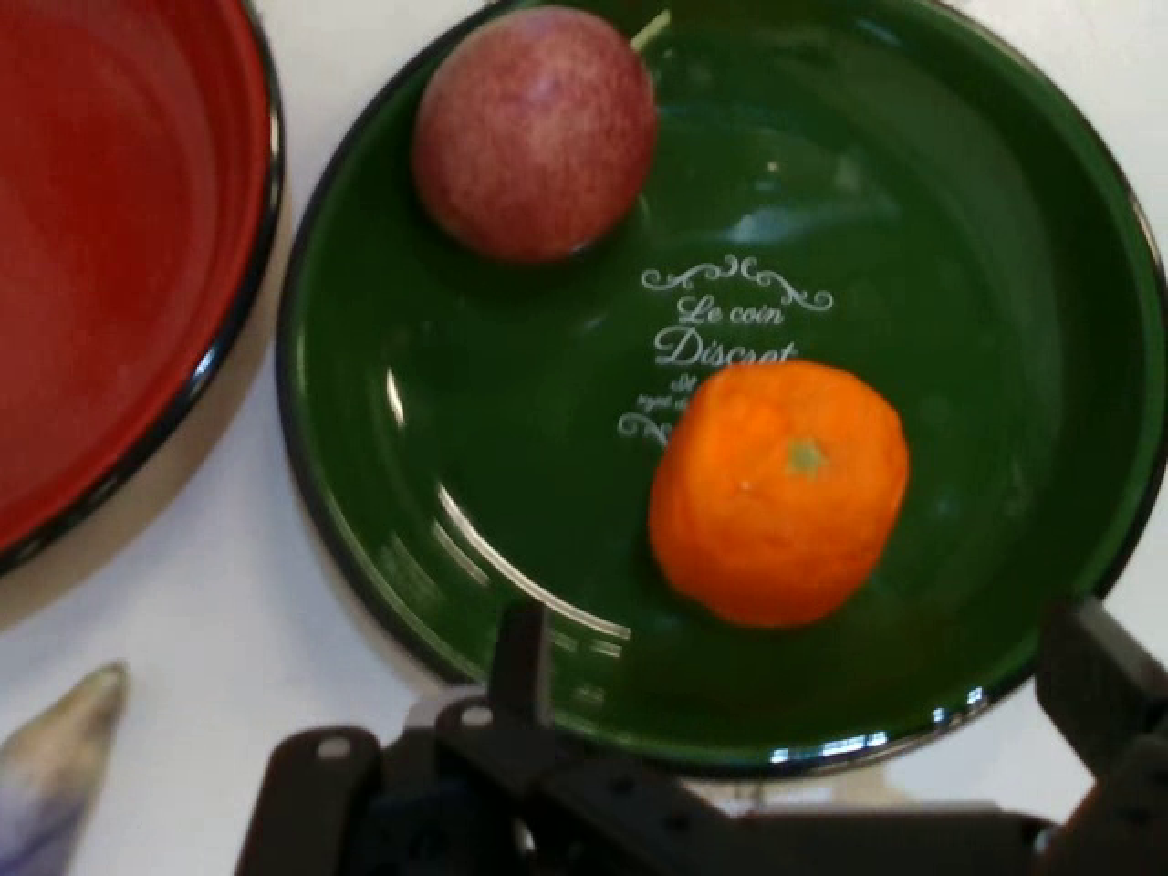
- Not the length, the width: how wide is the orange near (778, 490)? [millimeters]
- A grasp on the orange near (778, 490) requires a jaw opening of about 55 millimeters.
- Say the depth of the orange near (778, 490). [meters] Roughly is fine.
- The orange near (778, 490) lies at roughly 0.24 meters from the camera.
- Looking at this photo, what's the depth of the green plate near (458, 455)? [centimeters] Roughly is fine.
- The distance between the lens and the green plate near (458, 455) is 30 centimeters.
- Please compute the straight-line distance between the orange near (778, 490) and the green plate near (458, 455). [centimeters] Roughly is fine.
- Measured in 3D, the distance from the orange near (778, 490) to the green plate near (458, 455) is 9 centimeters.
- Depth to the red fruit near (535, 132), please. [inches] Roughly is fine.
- The z-distance from the camera to the red fruit near (535, 132) is 11 inches.
